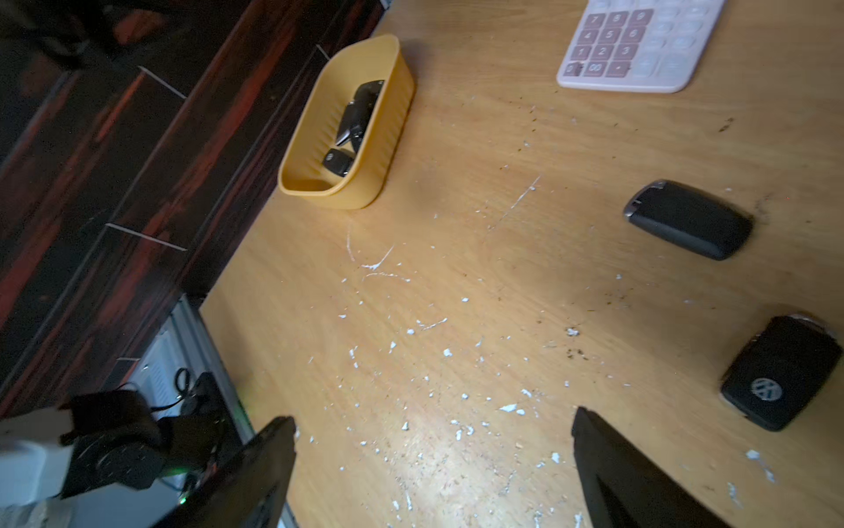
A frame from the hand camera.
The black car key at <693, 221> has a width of 4.1cm.
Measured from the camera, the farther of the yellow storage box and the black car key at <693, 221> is the yellow storage box.
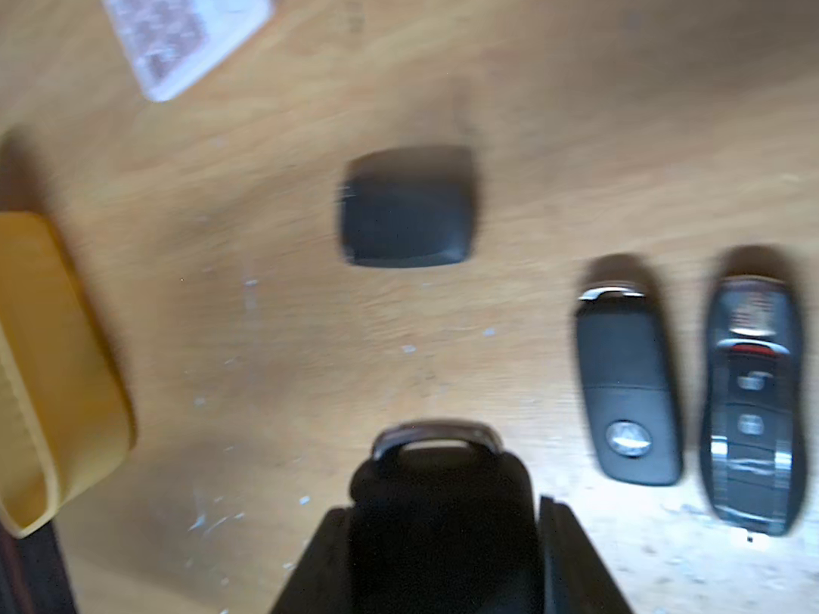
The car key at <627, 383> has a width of 3.0cm.
